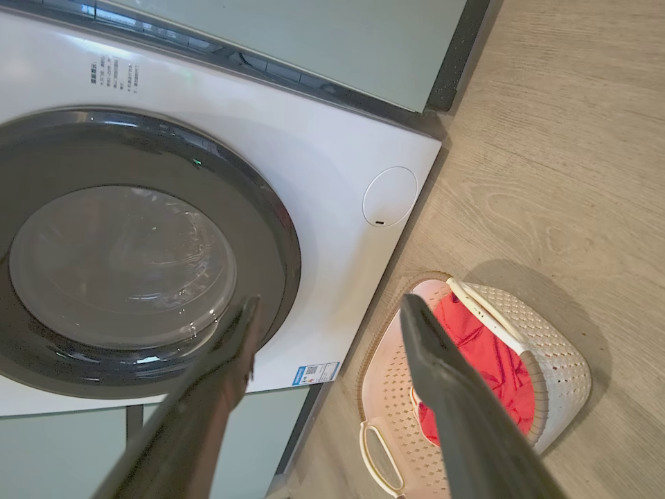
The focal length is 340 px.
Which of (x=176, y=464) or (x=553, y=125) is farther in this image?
(x=553, y=125)

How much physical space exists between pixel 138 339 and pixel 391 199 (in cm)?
50.3

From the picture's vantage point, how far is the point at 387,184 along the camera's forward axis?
1.925ft

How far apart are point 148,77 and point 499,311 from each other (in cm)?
46.2

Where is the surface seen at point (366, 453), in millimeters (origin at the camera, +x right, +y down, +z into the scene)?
(48, 291, 485)

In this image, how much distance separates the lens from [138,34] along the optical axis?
0.38m

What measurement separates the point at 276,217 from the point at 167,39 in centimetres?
25.3

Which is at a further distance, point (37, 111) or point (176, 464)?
point (37, 111)

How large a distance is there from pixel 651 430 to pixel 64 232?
2.360 feet

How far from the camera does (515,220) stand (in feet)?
1.62

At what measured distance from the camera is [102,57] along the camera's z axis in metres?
0.36

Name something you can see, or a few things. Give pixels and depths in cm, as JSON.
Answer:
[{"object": "basket", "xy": [561, 354], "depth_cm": 35.0}]

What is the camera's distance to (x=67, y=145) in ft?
1.18

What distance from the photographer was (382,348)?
52.2cm

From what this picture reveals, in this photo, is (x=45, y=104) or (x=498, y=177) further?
(x=498, y=177)

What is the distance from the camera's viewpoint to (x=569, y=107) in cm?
43.7

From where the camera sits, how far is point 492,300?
375 mm

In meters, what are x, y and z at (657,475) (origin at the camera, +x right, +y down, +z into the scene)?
(0.318, 0.222, 0.319)
